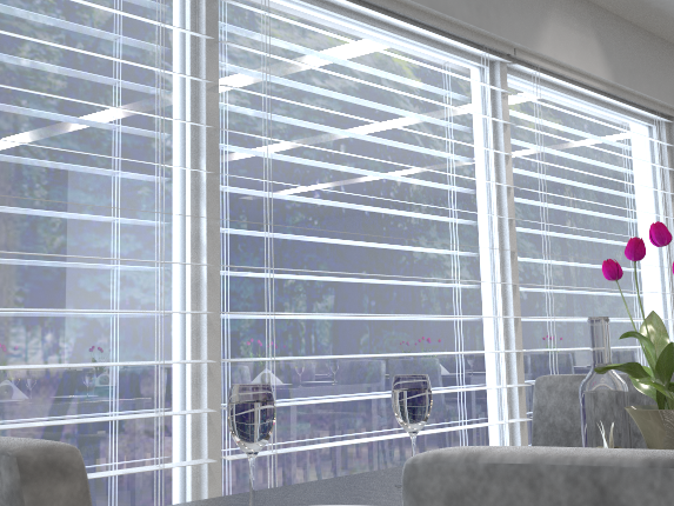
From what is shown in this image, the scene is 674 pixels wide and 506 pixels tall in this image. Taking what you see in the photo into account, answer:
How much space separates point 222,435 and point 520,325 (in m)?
1.69

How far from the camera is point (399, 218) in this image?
4.00 metres

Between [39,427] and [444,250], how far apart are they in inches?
76.9

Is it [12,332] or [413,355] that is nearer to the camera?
[12,332]

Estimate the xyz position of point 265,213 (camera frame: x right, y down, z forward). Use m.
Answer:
(-0.24, -0.13, 3.44)

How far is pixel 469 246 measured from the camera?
436 cm

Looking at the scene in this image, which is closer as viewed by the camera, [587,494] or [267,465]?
[587,494]

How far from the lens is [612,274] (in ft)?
3.37

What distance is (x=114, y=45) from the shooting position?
302 cm

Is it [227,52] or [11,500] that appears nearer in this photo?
[11,500]

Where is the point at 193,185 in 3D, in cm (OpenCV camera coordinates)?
(-44, -21, 316)

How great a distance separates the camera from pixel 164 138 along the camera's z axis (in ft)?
9.76

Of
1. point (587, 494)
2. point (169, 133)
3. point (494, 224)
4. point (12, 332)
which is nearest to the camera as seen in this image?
point (587, 494)

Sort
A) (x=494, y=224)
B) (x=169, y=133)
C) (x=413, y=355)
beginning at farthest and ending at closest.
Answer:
(x=494, y=224) → (x=413, y=355) → (x=169, y=133)

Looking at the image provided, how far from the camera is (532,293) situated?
472cm

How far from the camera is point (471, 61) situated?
445 centimetres

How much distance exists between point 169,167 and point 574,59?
2.49 meters

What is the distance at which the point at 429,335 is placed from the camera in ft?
13.4

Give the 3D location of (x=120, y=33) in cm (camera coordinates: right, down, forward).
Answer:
(-64, -65, 303)

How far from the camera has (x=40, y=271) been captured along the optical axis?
109 inches

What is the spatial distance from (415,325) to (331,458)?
681mm

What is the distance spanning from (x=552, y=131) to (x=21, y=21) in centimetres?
292

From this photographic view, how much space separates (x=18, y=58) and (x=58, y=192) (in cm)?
37
